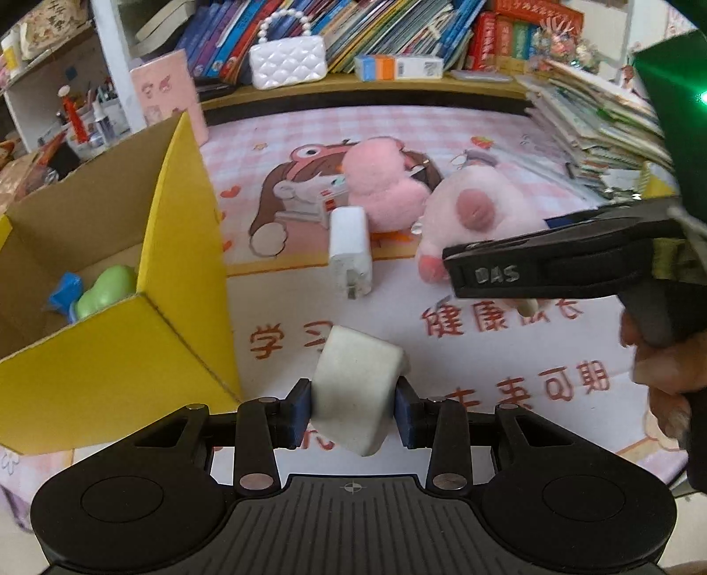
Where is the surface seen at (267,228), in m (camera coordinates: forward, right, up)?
(0.296, -0.081, 0.072)

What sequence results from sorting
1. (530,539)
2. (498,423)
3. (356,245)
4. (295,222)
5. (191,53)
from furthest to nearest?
(191,53) → (295,222) → (356,245) → (498,423) → (530,539)

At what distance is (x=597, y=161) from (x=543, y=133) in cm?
12.6

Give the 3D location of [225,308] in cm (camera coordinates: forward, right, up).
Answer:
(22.8, -9.5, -0.2)

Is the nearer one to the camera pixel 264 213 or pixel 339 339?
pixel 339 339

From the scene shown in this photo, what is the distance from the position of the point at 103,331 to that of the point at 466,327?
0.708 ft

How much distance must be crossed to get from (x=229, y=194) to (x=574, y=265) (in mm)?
343

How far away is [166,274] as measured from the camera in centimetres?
12.4

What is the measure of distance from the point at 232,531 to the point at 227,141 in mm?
511

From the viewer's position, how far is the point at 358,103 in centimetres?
49.6

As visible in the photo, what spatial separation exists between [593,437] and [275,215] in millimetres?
329

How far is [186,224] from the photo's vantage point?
0.174 meters

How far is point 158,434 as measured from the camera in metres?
0.076

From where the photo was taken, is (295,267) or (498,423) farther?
(295,267)

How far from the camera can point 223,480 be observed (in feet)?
0.549

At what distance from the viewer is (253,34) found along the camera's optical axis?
41.1 cm

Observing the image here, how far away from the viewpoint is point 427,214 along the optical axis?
0.197m

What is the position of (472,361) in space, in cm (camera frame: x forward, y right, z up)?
(20.9, 7.9, -3.7)

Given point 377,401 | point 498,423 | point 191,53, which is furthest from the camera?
point 191,53

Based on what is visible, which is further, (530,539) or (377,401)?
(377,401)

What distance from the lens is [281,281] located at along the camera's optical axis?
0.841 feet

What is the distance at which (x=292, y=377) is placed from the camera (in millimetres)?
208

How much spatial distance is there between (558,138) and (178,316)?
556 mm
